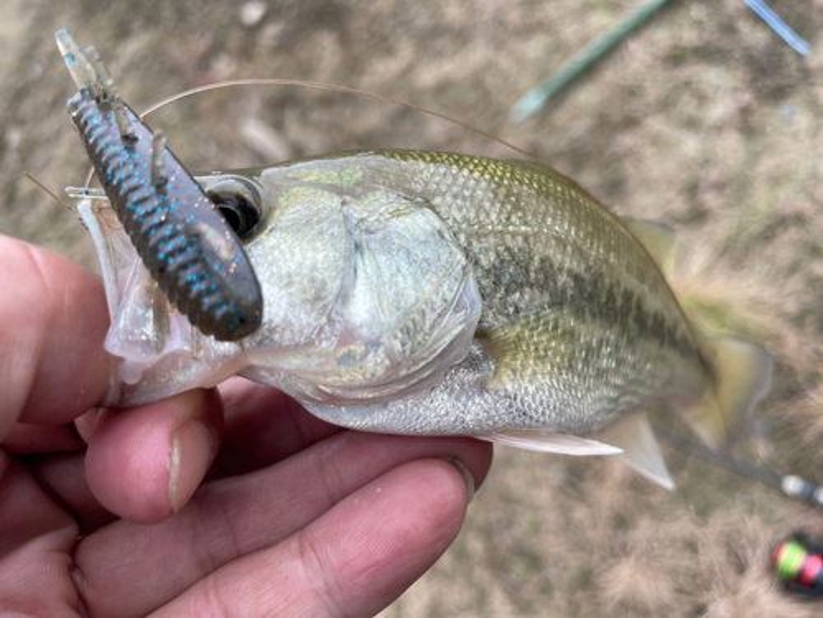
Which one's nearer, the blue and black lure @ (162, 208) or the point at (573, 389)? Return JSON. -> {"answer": "blue and black lure @ (162, 208)"}
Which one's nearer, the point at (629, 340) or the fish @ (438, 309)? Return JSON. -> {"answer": "fish @ (438, 309)"}
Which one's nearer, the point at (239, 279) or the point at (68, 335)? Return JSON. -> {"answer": "point at (239, 279)"}
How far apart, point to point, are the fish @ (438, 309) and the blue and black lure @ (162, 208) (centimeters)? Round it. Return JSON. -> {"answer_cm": 5}
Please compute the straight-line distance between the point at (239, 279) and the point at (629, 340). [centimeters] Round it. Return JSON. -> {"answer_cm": 9}
